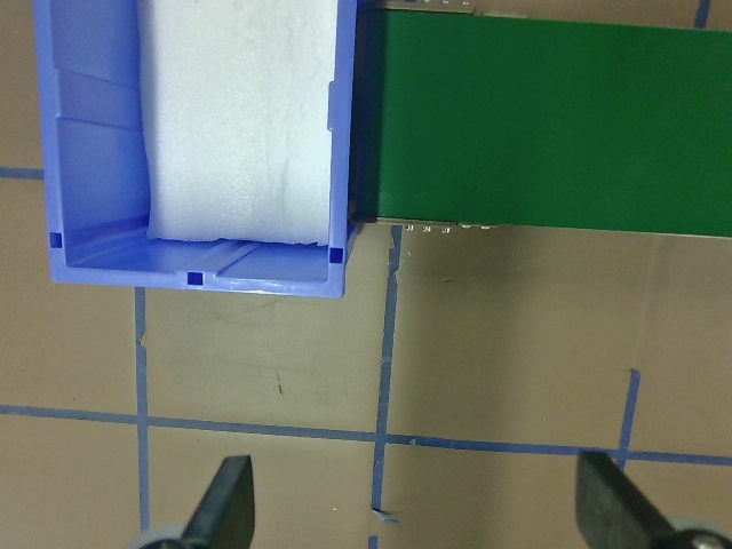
the blue bin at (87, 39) relative to the jaws, all three axes please
Answer:
21.0 centimeters to the left, 19.8 centimeters up, 23.0 centimeters forward.
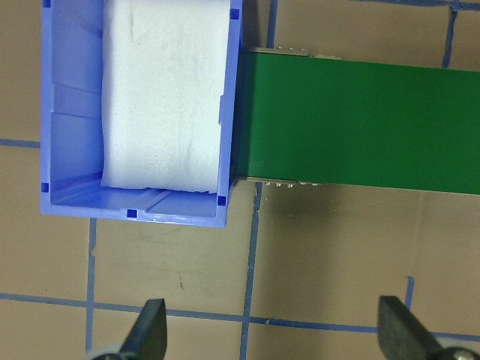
the blue bin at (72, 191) relative to the jaws, all three axes please
Answer:
21.6 centimeters to the left, 1.6 centimeters up, 25.5 centimeters forward.
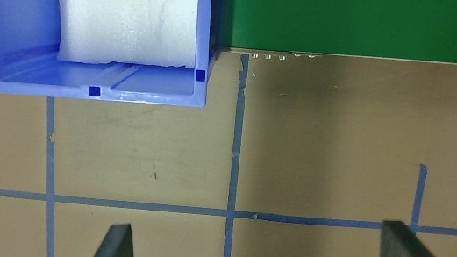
the blue bin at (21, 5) relative to the jaws, all three axes please
Answer:
21.0 centimeters to the left, 10.9 centimeters up, 24.9 centimeters forward.
